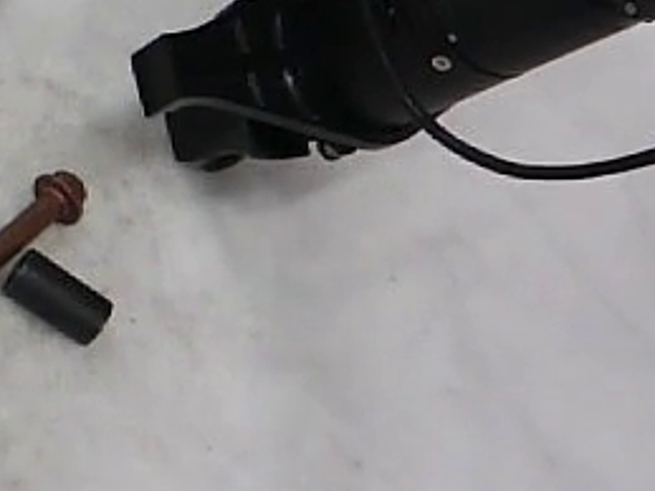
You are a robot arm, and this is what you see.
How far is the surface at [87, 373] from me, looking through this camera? Roughly 406 millimeters
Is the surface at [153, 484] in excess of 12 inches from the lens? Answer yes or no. Yes
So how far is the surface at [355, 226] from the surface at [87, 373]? Roughly 148 millimeters
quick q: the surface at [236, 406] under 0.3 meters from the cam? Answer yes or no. No
